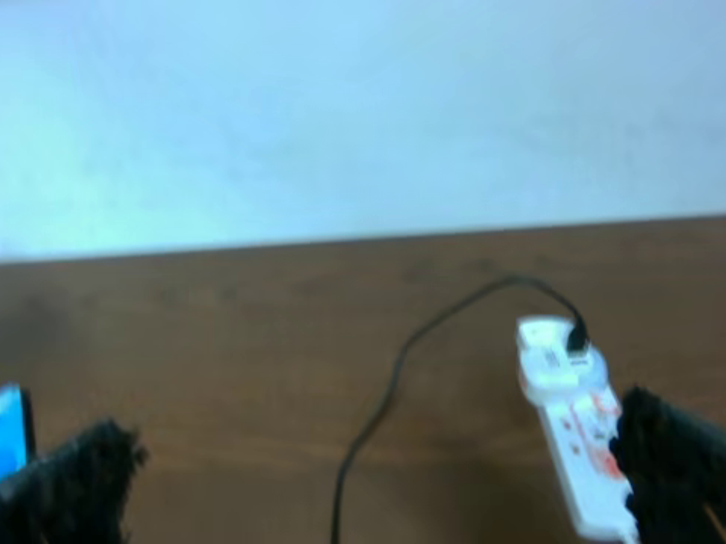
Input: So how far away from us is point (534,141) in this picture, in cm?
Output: Approximately 60.8 centimeters.
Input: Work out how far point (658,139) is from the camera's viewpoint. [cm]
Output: The depth is 60.1 centimeters.
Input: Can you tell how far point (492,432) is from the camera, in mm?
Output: Roughly 439 millimeters.
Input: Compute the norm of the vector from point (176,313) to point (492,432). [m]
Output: Just about 0.399 meters.
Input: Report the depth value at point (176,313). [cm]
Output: Close to 61.0 centimeters.
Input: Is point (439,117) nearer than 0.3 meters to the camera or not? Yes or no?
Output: No
